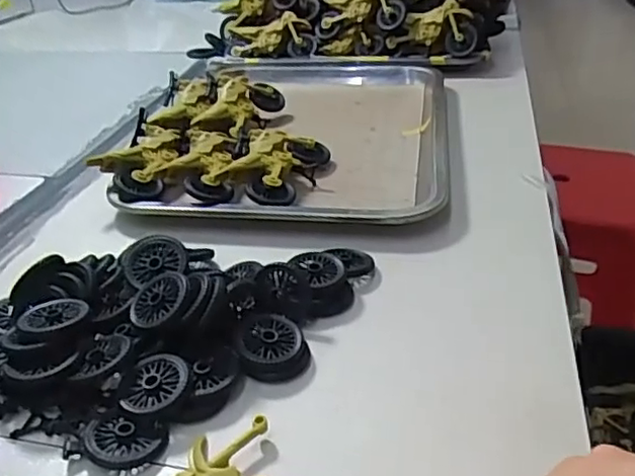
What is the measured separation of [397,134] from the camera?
0.60 metres

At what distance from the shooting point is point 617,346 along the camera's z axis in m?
1.00

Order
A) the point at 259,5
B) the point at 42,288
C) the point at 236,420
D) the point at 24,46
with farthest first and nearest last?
the point at 24,46 → the point at 259,5 → the point at 42,288 → the point at 236,420

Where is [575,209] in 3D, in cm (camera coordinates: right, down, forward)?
(45.5, -5.1, 112.1)

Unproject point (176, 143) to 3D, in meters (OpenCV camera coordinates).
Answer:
(-0.121, -0.081, 0.534)

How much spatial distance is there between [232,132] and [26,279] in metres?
0.26

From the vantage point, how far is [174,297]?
1.117ft

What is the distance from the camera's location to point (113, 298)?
1.215 feet

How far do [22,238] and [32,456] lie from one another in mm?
226

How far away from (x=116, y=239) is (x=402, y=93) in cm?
37.4

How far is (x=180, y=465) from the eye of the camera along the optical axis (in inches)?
11.33

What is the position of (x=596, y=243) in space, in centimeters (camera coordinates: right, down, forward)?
(46.5, 0.9, 106.3)

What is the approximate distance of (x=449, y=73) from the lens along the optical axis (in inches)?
29.36

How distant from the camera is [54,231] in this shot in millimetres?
475

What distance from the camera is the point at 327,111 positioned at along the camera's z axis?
0.67 meters

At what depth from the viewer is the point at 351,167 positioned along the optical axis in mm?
546

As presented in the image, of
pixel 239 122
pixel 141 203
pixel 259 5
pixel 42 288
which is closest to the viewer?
pixel 42 288

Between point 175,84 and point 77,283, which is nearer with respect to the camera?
point 77,283

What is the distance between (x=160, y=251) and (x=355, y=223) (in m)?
0.14

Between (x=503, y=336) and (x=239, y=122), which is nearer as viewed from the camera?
(x=503, y=336)

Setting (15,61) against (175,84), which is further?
(15,61)

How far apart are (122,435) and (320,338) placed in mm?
121

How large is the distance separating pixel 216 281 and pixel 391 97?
408 millimetres
